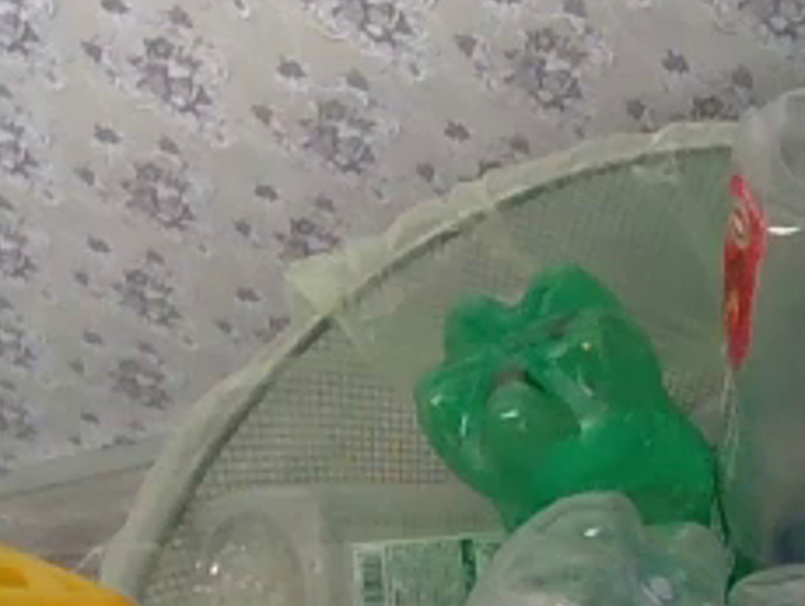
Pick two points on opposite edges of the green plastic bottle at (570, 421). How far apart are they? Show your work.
Real span ≈ 5.9 cm
Edges: (468, 480), (660, 371)
Span in pixels = √((660 - 468)² + (480 - 371)²) = 221 px
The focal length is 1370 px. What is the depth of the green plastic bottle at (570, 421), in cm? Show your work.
Distance from the camera = focal length · real span / span in pixels = 1370 · 5.9 / 221 = 36.6 cm
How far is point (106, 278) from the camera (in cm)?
79.5
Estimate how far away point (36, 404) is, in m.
0.900
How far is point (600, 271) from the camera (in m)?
0.407
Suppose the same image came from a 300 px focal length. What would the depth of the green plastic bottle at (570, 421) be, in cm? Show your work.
Distance from the camera = focal length · real span / span in pixels = 300 · 5.9 / 221 = 8.0 cm
